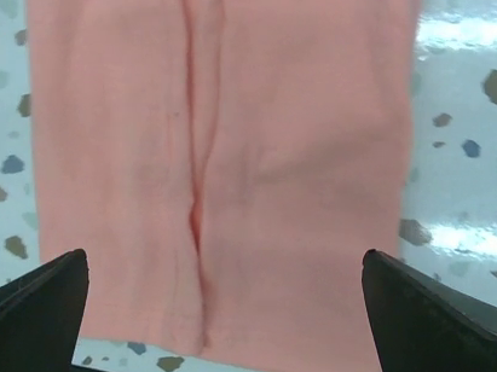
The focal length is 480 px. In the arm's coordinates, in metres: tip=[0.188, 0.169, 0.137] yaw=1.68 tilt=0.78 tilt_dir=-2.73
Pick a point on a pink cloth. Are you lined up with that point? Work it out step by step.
Pink cloth: at (223, 51)
Where the gripper would land if lowered vertically: (291, 209)
Error right in the image: about -0.038 m
Error up in the image: about 0.088 m
Image right, in the arm's axes = (cos(yaw), sin(yaw)) = (cos(1.68), sin(1.68)) = (-0.109, 0.994)
Image up, in the arm's axes = (-sin(yaw), cos(yaw)) = (-0.994, -0.109)
Move = error right * image right + error up * image up = -0.038 * (-0.109, 0.994) + 0.088 * (-0.994, -0.109) = (-0.083, -0.047) m
Goal = tip + move = (0.188, 0.169) + (-0.083, -0.047) = (0.105, 0.122) m
Length of the move = sqrt((-0.083)^2 + (-0.047)^2) = 0.095 m
Lined up (within 0.02 m)? 0.095 >= 0.02, so no
